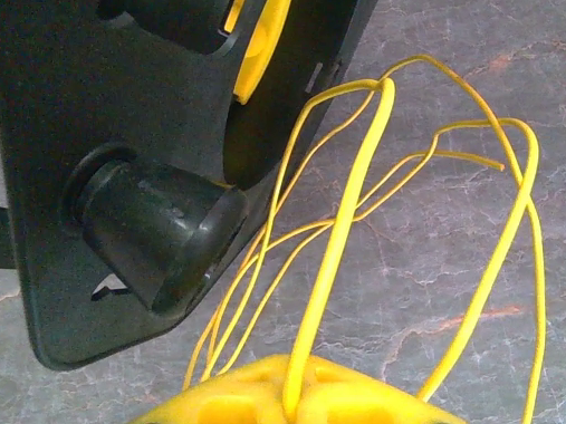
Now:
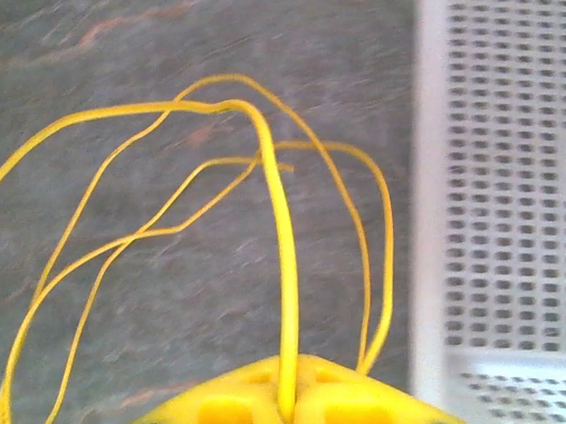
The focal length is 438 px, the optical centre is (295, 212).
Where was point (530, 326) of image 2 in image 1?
out of view
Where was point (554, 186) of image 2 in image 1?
out of view
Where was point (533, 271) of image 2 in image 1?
out of view
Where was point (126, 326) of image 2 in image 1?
[441, 250]
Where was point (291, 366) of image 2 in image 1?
on the gripper
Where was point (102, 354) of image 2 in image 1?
[418, 277]
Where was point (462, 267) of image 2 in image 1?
out of view
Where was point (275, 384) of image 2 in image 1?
on the gripper
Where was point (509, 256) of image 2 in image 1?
out of view
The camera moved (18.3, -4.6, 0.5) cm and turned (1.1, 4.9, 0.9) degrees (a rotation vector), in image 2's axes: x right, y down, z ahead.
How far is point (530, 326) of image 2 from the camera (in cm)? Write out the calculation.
In image 1: out of view, so can't triangulate
Estimated depth ≈ 28.2 cm
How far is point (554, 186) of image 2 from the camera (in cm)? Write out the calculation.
In image 1: out of view, so can't triangulate
Estimated depth ≈ 29.7 cm
